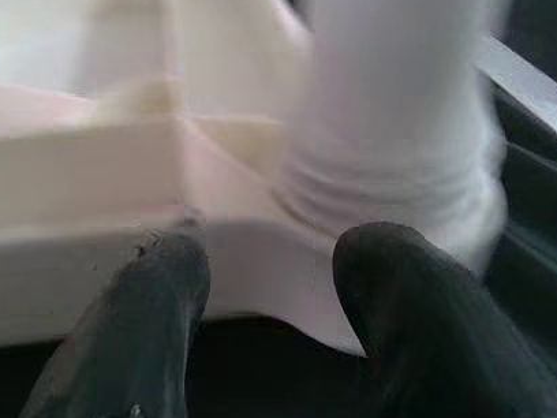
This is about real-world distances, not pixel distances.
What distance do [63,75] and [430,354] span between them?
233 millimetres

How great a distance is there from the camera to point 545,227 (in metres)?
0.186

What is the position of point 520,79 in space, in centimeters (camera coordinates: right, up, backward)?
(11.8, 6.4, -28.1)

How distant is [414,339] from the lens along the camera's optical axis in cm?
7.2

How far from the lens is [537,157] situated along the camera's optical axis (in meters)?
0.221

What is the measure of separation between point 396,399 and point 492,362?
0.016 m

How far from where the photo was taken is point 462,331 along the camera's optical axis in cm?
6.7

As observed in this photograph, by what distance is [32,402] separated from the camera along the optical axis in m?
0.059

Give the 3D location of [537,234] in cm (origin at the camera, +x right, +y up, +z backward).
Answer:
(8.2, -0.8, -18.4)

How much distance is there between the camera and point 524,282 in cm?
16.5

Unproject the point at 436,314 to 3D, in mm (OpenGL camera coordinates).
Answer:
(19, -13, -70)

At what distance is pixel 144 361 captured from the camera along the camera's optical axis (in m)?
0.061

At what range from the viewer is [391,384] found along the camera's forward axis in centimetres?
7.6

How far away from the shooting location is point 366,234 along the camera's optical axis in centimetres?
9.3
